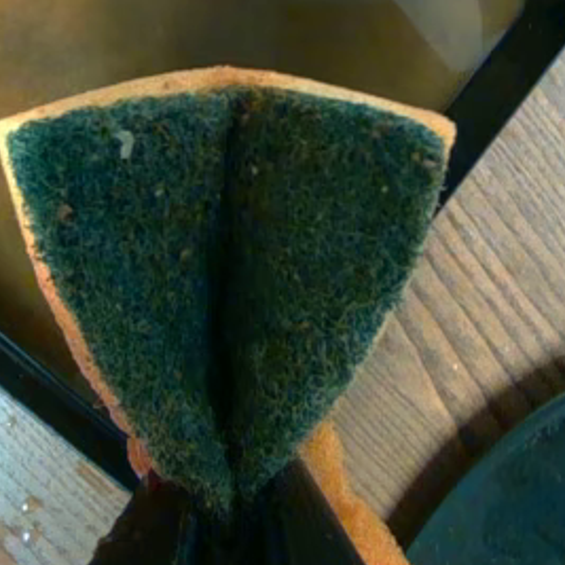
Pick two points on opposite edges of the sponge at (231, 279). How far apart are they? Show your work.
True size: about 4.2 cm
Edges: (63, 330), (428, 221)
Size in pixels = sqrt((428 - 63)^2 + (330 - 221)^2) = 381 px
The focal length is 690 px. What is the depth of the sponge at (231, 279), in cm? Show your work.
Depth = focal length * true size / size in pixels = 690 * 4.2 / 381 = 7.6 cm
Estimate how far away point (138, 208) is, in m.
0.075
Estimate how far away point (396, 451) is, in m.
0.280
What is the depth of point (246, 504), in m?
0.076
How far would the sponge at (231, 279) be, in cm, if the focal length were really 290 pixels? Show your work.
Depth = focal length * true size / size in pixels = 290 * 4.2 / 381 = 3.2 cm
